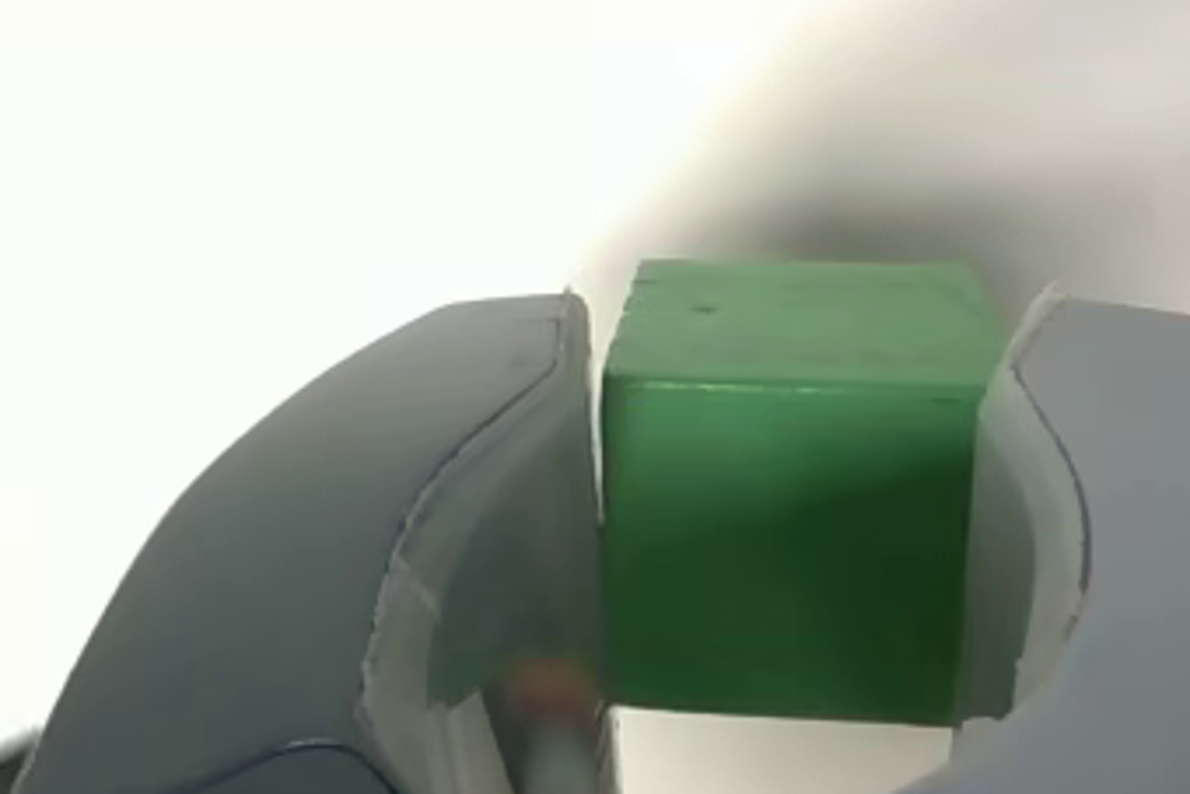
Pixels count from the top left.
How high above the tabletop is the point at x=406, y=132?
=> 0.0 cm
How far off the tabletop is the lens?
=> 23.5 cm
